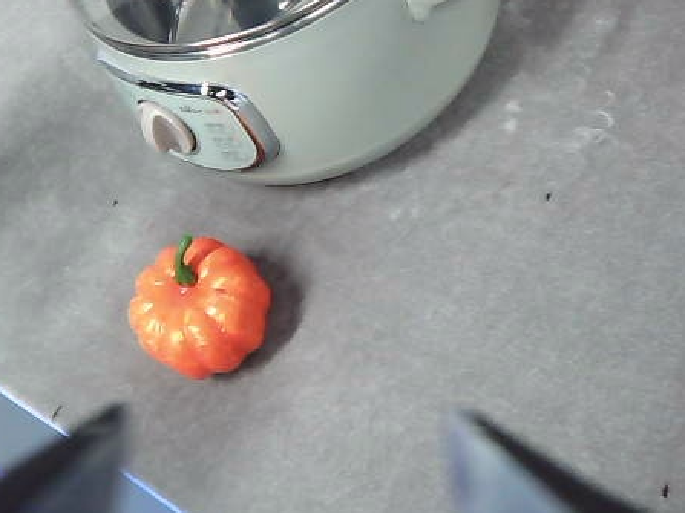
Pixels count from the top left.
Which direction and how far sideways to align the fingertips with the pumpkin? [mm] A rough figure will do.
left by 50

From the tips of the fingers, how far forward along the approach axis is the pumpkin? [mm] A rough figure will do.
237

